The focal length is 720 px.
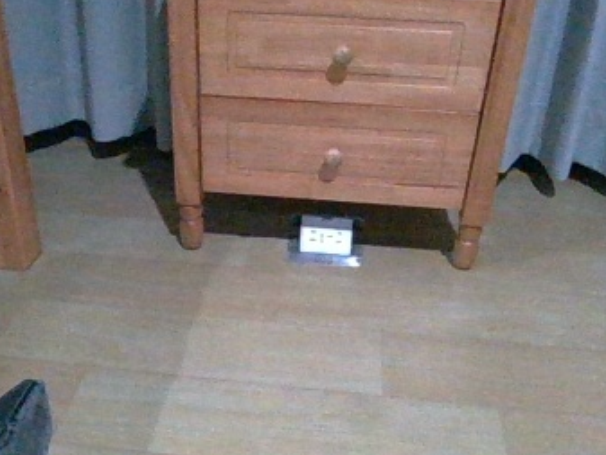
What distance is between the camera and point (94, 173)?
4.383 feet

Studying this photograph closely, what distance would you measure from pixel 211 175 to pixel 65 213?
328mm

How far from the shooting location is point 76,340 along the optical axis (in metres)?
0.904

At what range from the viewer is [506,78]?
3.029ft

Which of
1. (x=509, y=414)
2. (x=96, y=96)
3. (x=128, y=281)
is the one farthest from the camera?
(x=96, y=96)

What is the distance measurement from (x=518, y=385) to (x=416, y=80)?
40.2cm

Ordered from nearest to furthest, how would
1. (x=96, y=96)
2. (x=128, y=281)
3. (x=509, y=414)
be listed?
(x=509, y=414) < (x=128, y=281) < (x=96, y=96)

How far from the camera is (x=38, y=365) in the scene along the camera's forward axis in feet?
2.807

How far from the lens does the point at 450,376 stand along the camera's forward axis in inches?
34.58

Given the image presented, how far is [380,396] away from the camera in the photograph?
0.843 m

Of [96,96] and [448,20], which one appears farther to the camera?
[96,96]

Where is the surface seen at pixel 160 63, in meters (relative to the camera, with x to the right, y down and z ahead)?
(-0.254, -0.291, 1.284)

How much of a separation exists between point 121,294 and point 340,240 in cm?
34.2

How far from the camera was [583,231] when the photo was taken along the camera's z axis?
1228 mm

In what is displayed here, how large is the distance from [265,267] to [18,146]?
1.276 ft

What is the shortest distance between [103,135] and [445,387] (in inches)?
31.15

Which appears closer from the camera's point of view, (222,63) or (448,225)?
(222,63)

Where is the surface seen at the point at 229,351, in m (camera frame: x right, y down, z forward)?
(-0.094, 0.157, 0.901)

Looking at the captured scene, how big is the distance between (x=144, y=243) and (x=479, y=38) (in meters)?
0.573

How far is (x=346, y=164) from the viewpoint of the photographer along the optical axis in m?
0.997

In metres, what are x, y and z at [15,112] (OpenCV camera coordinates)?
(-0.387, -0.155, 0.952)

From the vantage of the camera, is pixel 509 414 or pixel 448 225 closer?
pixel 509 414

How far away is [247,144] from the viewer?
99.3 centimetres
